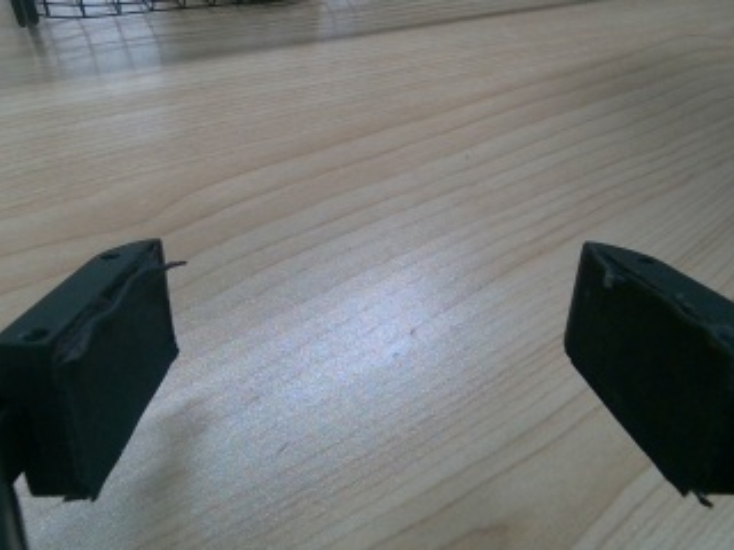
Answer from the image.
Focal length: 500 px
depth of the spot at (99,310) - 73 millimetres.
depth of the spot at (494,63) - 242 millimetres.
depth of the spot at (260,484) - 117 millimetres.
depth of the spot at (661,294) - 78 millimetres.
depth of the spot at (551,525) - 127 millimetres.
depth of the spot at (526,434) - 139 millimetres.
